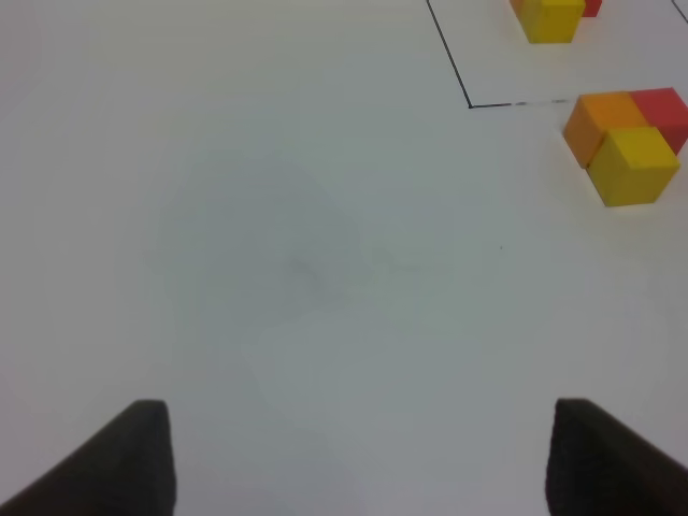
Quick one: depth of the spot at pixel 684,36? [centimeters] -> Roughly 61 centimeters from the viewpoint.
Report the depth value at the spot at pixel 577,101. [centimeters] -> Maybe 50 centimeters.
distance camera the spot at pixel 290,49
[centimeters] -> 58 centimeters, roughly.
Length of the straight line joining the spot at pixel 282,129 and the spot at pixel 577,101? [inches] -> approx 9 inches
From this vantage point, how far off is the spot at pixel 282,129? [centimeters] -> Roughly 52 centimeters from the viewpoint.
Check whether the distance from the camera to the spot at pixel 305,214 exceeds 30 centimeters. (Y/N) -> Y.
